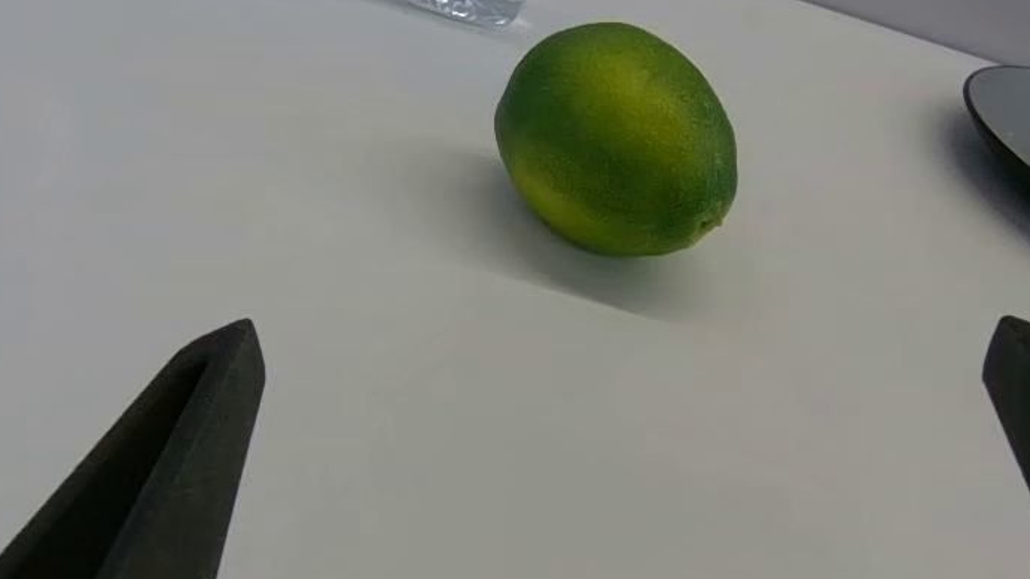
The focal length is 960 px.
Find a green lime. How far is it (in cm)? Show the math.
Location: (613, 124)
Edge pixels: (548, 38), (686, 246)
Span in the image = √((686 − 548)² + (246 − 38)²) = 250 px
Physical span ≈ 7.6 cm
Depth = focal length × physical span / span in the image = 960 × 7.6 / 250 = 29.2 cm
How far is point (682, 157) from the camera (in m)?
0.28
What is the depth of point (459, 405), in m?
0.25
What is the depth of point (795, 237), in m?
0.37
